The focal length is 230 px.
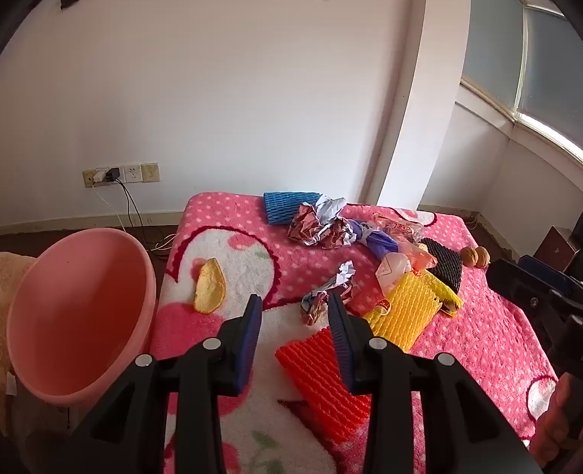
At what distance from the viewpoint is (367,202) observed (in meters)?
1.128

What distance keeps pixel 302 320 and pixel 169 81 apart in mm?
893

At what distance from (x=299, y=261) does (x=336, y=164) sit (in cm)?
81.1

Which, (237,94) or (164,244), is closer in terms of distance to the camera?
(237,94)

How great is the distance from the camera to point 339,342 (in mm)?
92

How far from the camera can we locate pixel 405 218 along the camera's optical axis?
37.3cm

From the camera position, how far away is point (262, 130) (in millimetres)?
836

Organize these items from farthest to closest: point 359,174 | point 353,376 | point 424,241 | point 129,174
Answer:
point 359,174
point 129,174
point 424,241
point 353,376

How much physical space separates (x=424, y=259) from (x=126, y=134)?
3.406 ft

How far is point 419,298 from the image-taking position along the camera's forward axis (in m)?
0.202

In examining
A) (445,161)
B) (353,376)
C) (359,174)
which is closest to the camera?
(353,376)

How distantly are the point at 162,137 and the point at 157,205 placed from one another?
322 mm

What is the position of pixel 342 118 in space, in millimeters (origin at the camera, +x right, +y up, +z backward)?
(204, 483, -849)

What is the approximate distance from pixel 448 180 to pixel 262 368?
1.593 m

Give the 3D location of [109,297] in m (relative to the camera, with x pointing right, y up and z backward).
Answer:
(-0.266, -0.088, -0.256)

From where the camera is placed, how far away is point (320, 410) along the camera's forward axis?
135 millimetres

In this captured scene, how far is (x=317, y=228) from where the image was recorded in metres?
0.286

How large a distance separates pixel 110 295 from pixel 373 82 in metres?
1.049

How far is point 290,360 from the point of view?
16.2 cm

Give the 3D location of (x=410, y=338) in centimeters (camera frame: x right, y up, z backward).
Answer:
(11.3, -9.6, -18.6)

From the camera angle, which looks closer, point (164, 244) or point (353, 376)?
point (353, 376)

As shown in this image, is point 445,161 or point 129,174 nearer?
point 129,174

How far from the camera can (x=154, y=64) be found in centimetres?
56.4
